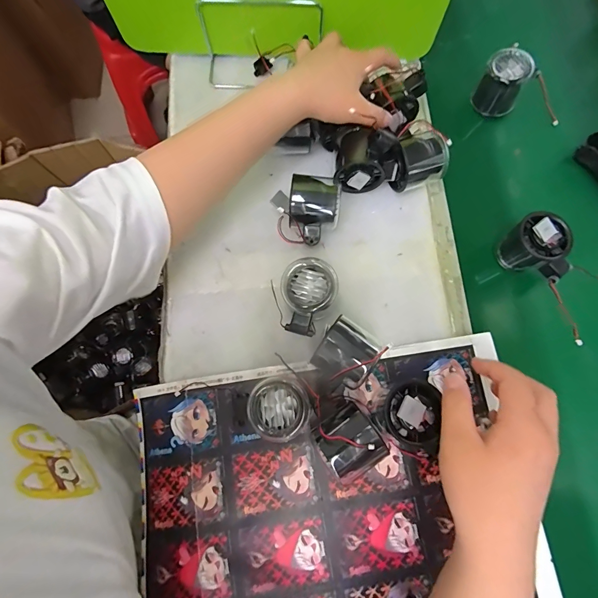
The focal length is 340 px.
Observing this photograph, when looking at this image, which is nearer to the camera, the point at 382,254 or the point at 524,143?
the point at 382,254

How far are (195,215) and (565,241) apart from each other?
1.308 ft

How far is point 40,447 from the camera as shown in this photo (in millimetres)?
239

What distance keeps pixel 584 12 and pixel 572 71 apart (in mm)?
88

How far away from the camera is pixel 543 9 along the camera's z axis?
1.865 feet

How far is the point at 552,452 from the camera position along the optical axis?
0.23m

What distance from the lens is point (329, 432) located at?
31.6cm

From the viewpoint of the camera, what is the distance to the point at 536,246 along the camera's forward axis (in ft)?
1.24

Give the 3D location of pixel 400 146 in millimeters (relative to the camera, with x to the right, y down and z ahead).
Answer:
(114, -170, 383)

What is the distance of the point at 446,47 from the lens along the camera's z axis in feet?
1.66

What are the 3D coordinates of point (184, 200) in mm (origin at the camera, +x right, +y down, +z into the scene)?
(-116, -99, 347)

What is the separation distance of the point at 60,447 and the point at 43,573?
3.01 inches

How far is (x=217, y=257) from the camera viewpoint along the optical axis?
40.3 cm

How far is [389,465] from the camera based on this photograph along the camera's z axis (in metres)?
0.35

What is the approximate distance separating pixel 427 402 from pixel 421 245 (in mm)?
188

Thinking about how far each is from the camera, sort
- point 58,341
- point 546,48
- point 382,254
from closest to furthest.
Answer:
point 58,341 → point 382,254 → point 546,48

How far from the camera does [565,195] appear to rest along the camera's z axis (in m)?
0.49

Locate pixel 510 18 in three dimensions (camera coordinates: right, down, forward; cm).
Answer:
(35.3, -46.8, 57.4)

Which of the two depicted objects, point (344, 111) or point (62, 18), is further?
point (62, 18)

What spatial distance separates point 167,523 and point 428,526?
253 millimetres

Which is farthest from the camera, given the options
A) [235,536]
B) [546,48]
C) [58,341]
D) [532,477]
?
[546,48]

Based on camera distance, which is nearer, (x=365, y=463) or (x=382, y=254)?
(x=365, y=463)

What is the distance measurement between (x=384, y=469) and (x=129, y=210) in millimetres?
341
